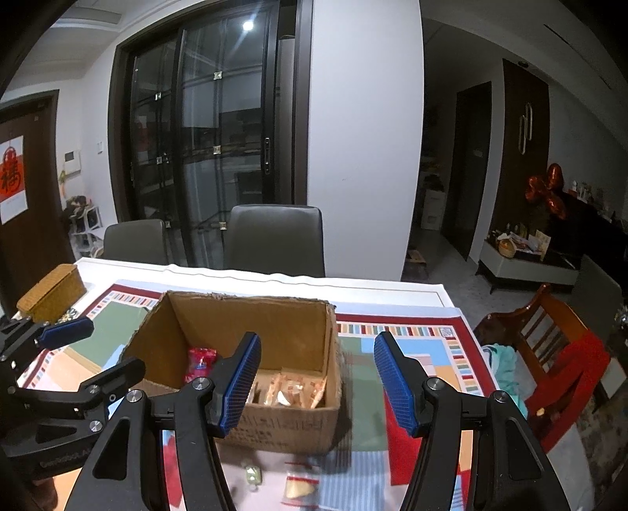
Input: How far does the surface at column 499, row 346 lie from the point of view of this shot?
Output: Roughly 54.6 cm
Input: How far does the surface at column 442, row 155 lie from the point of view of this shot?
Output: Roughly 284.7 cm
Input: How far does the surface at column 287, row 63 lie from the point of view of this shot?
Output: Roughly 97.6 cm
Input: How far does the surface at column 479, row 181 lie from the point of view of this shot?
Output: Roughly 206.0 cm
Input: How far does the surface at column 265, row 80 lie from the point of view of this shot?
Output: Roughly 101.8 cm
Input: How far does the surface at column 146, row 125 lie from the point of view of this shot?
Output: Roughly 119.7 cm
